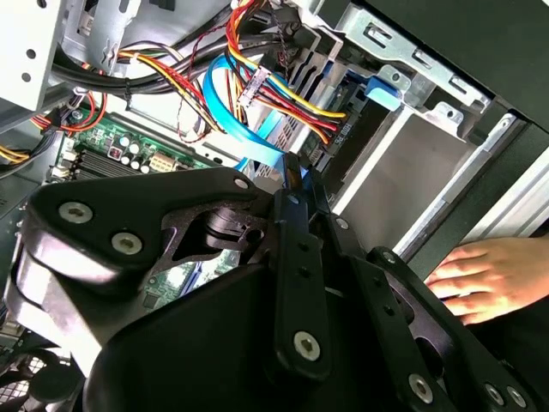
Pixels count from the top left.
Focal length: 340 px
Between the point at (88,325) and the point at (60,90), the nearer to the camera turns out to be the point at (88,325).
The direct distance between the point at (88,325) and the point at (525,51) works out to 7 inches.
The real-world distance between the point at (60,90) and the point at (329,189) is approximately 8 inches.
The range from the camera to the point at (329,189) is 7 inches.
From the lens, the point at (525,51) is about 6 inches away.
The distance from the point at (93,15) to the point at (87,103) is 3 inches.
